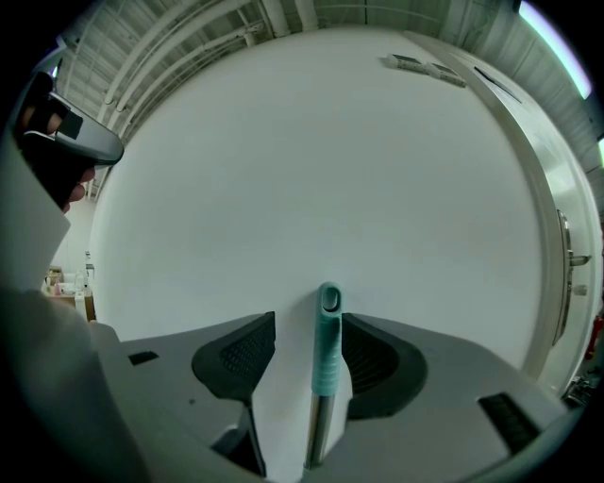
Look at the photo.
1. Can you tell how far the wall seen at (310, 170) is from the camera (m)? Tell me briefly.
Relative to the camera, the wall seen at (310, 170) sits at a depth of 0.147 meters.
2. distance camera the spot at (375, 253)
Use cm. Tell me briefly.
Along the camera's viewing axis, the spot at (375, 253) is 12.3 centimeters out.
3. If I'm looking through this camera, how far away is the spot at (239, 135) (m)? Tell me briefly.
The estimated depth of the spot at (239, 135) from the camera is 0.183 meters.
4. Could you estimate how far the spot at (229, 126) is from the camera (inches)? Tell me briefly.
The estimated depth of the spot at (229, 126) from the camera is 7.7 inches.
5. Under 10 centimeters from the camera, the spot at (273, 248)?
no
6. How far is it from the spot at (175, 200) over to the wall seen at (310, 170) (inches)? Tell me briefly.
The Euclidean distance from the spot at (175, 200) to the wall seen at (310, 170) measures 9.3 inches.
